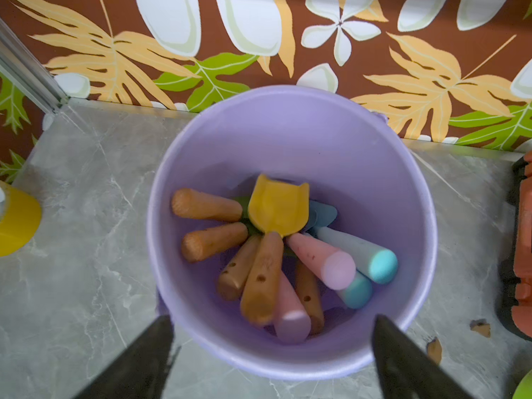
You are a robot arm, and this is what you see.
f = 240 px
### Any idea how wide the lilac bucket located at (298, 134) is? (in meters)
The physical width of the lilac bucket located at (298, 134) comes out to 0.20 meters.

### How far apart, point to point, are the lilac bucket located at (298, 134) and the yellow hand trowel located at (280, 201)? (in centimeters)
The distance of the lilac bucket located at (298, 134) from the yellow hand trowel located at (280, 201) is about 7 centimeters.

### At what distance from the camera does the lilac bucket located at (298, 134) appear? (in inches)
The camera sees the lilac bucket located at (298, 134) at a depth of 9 inches.

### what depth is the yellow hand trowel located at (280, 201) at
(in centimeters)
Looking through the camera, the yellow hand trowel located at (280, 201) is about 23 centimeters away.

